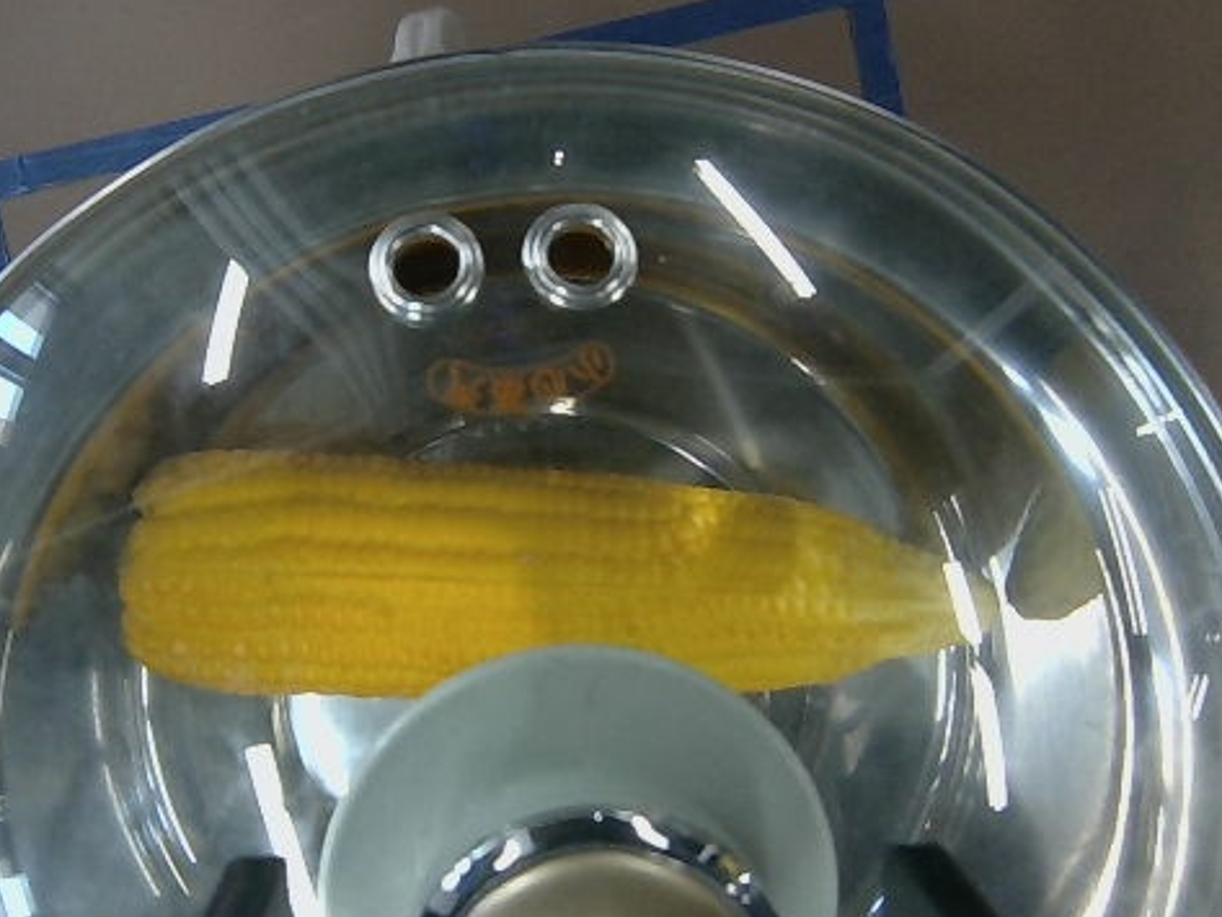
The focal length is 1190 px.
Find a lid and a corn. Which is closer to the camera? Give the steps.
Lid: at (471, 251), depth ≈ 21.0 cm
Corn: at (282, 569), depth ≈ 23.2 cm
Depths: 21.0 < 23.2
Answer: lid
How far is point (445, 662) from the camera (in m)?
0.23
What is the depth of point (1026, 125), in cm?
31.6
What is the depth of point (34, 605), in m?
0.22
